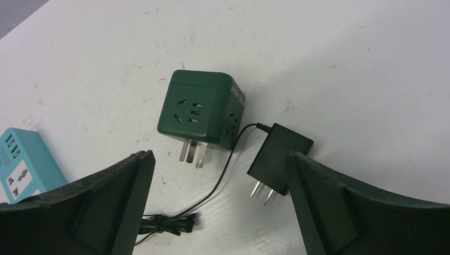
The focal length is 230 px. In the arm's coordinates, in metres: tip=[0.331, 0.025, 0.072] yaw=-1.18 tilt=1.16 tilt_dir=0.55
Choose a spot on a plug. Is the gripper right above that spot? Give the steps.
Plug: at (202, 111)
Going straight down, the gripper lands at: (245, 165)
Gap right in the picture ≈ -0.019 m
Gap up in the picture ≈ 0.037 m
Picture right, in the arm's axes = (cos(yaw), sin(yaw)) = (cos(-1.18), sin(-1.18)) = (0.381, -0.925)
Picture up, in the arm's axes = (-sin(yaw), cos(yaw)) = (0.925, 0.381)
Move = gap right × picture right + gap up × picture up = -0.019 × (0.381, -0.925) + 0.037 × (0.925, 0.381) = (0.027, 0.032) m
New position = tip + move = (0.331, 0.025) + (0.027, 0.032) = (0.358, 0.057) m
Distance to move = √(0.027² + 0.032²) = 0.042 m
Lined up (within 0.02 m)? 0.042 ≥ 0.02, so no
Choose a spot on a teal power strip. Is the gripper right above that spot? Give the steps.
Teal power strip: at (32, 175)
Going straight down, the gripper lands at: (245, 165)
Gap right in the picture ≈ -0.245 m
Gap up in the picture ≈ -0.007 m
Picture right, in the arm's axes = (cos(yaw), sin(yaw)) = (cos(-1.18), sin(-1.18)) = (0.381, -0.925)
Picture up, in the arm's axes = (-sin(yaw), cos(yaw)) = (0.925, 0.381)
Move = gap right × picture right + gap up × picture up = -0.245 × (0.381, -0.925) + (-0.007) × (0.925, 0.381) = (-0.100, 0.224) m
New position = tip + move = (0.331, 0.025) + (-0.100, 0.224) = (0.231, 0.249) m
Distance to move = √((-0.100)² + 0.224²) = 0.245 m
Lined up (within 0.02 m)? 0.245 ≥ 0.02, so no
